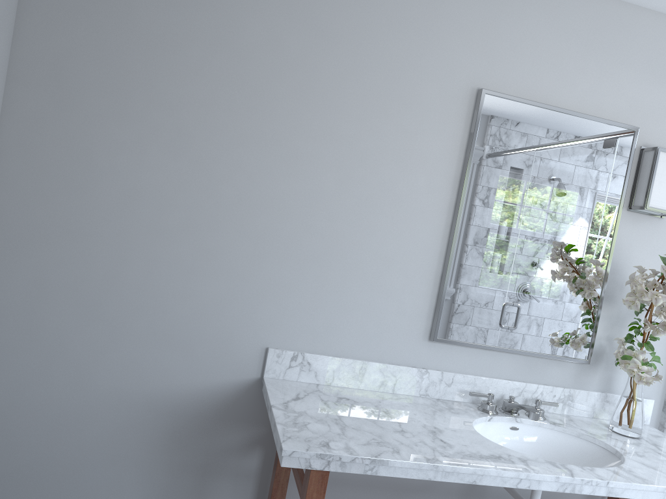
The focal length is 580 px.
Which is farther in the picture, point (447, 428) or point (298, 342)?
point (298, 342)

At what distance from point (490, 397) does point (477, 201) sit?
0.75 meters

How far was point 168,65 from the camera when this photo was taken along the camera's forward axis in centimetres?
196

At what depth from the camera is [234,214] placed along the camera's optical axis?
205 centimetres

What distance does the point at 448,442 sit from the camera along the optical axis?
1.77 meters

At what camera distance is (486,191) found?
2.21 meters

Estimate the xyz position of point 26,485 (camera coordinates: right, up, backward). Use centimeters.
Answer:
(-105, -81, -199)

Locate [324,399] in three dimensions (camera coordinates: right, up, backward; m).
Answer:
(-0.03, -0.51, -1.98)

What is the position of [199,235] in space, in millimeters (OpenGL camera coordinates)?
(-469, 49, -2032)

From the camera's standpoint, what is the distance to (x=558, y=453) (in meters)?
2.15

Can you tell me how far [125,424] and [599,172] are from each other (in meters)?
2.03

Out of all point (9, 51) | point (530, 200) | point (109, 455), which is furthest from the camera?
point (530, 200)

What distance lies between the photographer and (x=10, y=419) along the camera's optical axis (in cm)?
196

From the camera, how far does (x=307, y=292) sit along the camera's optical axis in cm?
213

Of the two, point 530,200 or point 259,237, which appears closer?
point 259,237

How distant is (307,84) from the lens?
2.06 m

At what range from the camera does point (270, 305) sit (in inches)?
82.8

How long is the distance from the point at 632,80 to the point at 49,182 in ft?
7.32

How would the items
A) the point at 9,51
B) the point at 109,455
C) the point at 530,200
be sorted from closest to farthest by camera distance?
the point at 9,51 < the point at 109,455 < the point at 530,200

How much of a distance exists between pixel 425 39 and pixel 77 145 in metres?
1.29

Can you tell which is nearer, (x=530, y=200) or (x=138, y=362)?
(x=138, y=362)

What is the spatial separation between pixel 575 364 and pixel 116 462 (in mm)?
1818

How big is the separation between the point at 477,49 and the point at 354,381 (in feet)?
4.38
